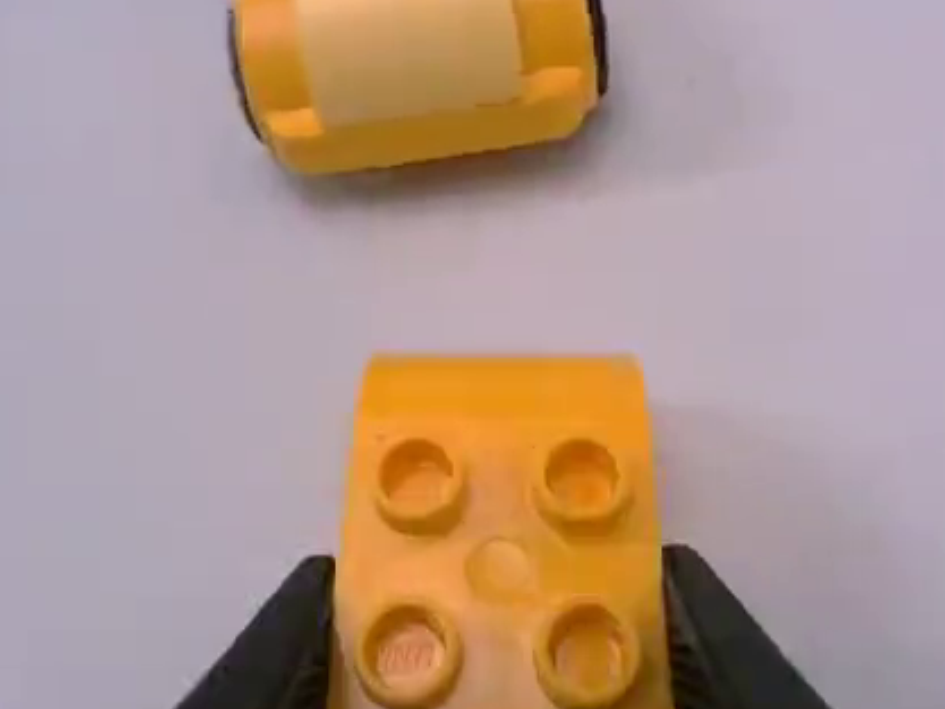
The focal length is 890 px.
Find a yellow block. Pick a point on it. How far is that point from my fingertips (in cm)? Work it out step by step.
Where the fingertips would meet: at (507, 603), depth ≈ 9.5 cm
Yellow block: at (501, 669), depth ≈ 8.0 cm
Forward = object depth − fingertip depth = 8.0 − 9.5 = -1.5 cm
Right of the fingertips ≈ -0.1 cm
Down from the fingertips ≈ 0.1 cm
Straight-line distance = √(forward² + right² + down²) = √((-1.5)² + (-0.1)² + 0.1²) = 1.5 cm
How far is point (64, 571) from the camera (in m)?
0.12
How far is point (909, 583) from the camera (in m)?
0.11
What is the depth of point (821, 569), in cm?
11.0
